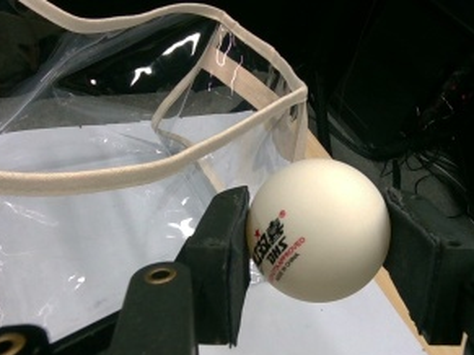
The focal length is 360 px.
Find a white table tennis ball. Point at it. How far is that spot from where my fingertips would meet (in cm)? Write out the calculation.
Where the fingertips would meet: at (315, 215), depth ≈ 11.2 cm
White table tennis ball: at (318, 215), depth ≈ 8.5 cm
Ahead = object depth - fingertip depth = 8.5 - 11.2 = -2.7 cm
Right of the fingertips ≈ -0.2 cm
Down from the fingertips ≈ -0.2 cm
Straight-line distance = √(ahead² + right² + down²) = √((-2.7)² + (-0.2)² + (-0.2)²) = 2.7 cm
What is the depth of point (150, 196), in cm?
39.4
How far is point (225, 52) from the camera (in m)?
0.367
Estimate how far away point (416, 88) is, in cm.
145.6
